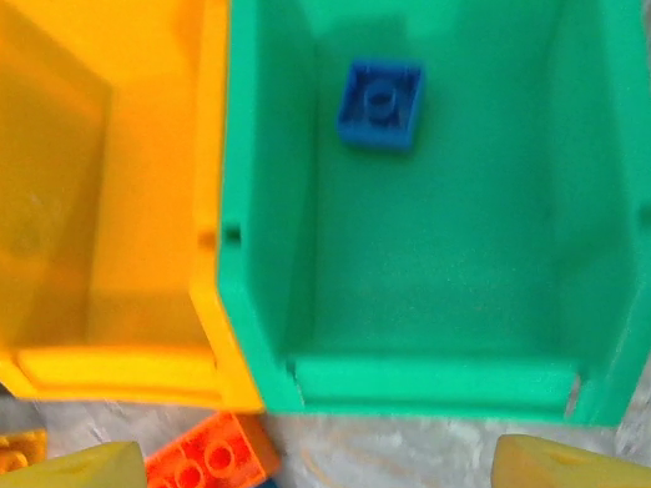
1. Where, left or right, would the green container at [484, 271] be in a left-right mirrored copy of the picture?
left
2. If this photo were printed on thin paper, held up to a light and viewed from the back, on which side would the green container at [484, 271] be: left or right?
left
